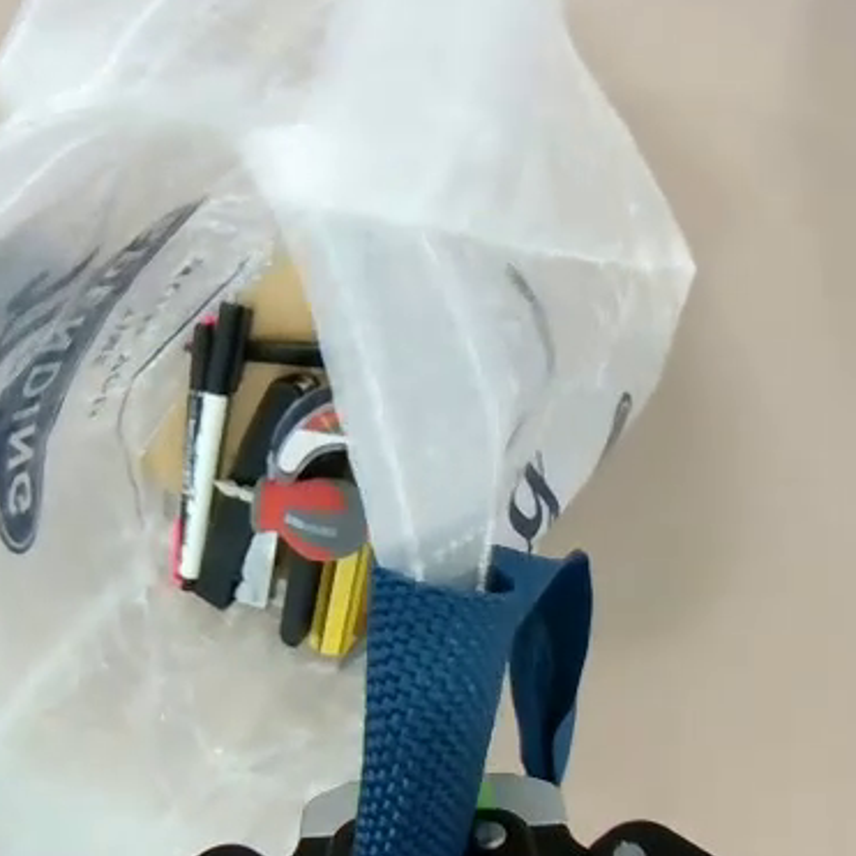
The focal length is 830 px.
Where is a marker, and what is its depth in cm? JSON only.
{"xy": [227, 349], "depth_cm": 33.7}
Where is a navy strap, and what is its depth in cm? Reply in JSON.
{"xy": [444, 644], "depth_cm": 8.4}
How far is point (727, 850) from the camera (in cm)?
42.8
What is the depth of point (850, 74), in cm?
26.3
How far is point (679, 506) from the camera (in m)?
0.355
